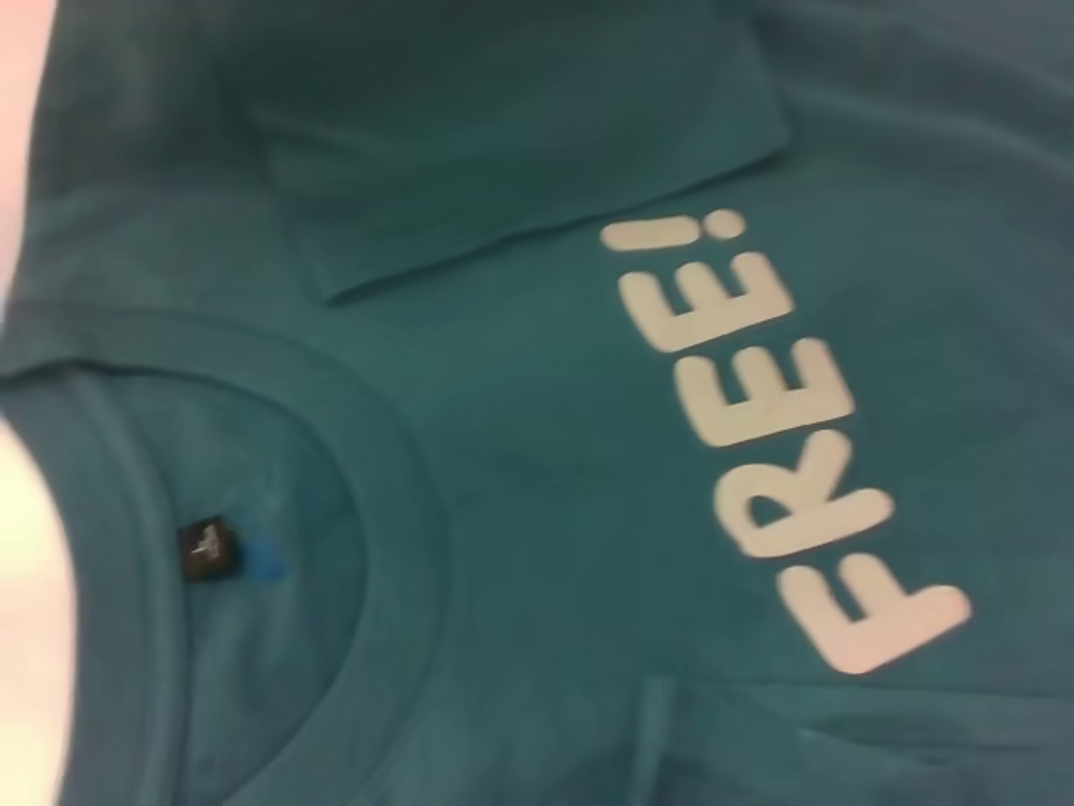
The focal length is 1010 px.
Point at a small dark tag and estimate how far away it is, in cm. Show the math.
Position in the image: (210, 554)
Endpoints: (181, 555), (237, 544)
Size in pixels = √((237 − 181)² + (555 − 544)²) = 57 px
True size ≈ 1.6 cm
Distance = focal length × true size ÷ size in pixels = 1010 × 1.6 ÷ 57 = 28.4 cm
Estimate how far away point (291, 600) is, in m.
0.285
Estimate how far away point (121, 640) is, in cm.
27.7
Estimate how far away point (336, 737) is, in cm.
26.3
